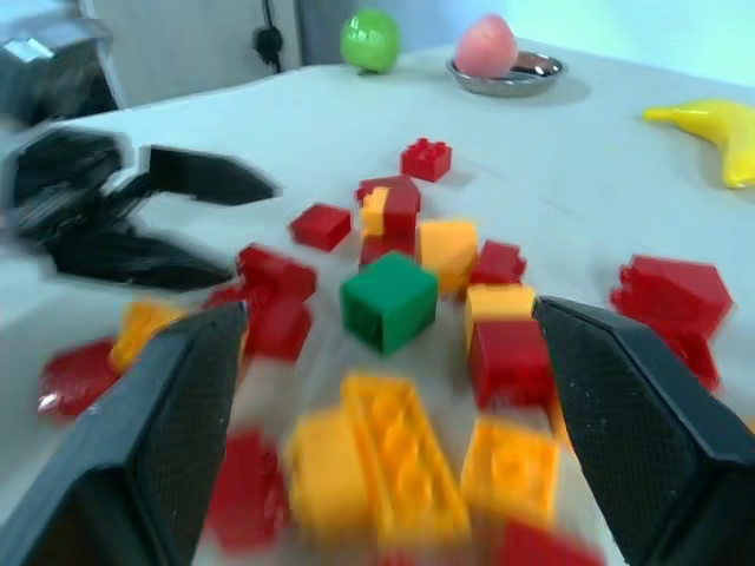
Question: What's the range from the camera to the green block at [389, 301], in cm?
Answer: Estimated at 22.2 cm.

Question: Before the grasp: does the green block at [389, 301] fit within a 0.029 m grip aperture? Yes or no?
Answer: no

